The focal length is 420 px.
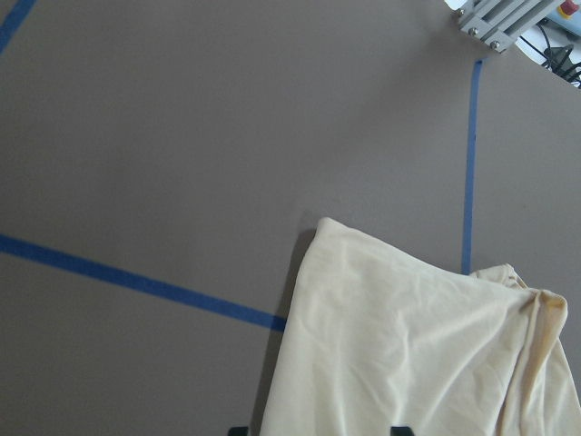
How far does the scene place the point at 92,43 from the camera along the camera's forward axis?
300 mm

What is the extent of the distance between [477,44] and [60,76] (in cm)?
43.2

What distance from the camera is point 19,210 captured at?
250 millimetres

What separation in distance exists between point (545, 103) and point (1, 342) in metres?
0.575

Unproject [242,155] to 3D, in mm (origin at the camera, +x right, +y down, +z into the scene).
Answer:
(-36, -49, 320)

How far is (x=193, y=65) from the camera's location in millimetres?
327

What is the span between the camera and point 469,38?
0.482 meters

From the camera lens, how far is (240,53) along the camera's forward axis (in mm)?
348

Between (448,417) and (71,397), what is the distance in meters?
0.259

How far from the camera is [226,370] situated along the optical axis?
269mm

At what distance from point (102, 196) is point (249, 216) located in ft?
0.323

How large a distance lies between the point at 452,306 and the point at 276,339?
0.155 metres

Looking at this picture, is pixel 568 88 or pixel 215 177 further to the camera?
pixel 568 88

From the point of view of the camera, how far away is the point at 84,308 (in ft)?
0.815

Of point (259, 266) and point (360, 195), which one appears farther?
point (360, 195)

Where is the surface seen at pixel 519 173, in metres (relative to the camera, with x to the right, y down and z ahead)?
(0.241, -0.050, 0.445)

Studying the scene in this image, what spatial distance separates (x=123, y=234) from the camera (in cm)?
26.9

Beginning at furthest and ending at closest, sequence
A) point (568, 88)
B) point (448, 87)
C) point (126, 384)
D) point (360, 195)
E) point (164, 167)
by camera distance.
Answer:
1. point (568, 88)
2. point (448, 87)
3. point (360, 195)
4. point (164, 167)
5. point (126, 384)

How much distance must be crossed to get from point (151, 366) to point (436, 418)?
20.9cm

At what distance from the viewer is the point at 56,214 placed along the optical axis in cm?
25.7

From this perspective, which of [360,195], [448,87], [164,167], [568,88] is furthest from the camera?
[568,88]

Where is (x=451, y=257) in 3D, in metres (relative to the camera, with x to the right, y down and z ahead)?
(0.142, 0.033, 0.373)

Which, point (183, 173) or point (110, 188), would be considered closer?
point (110, 188)
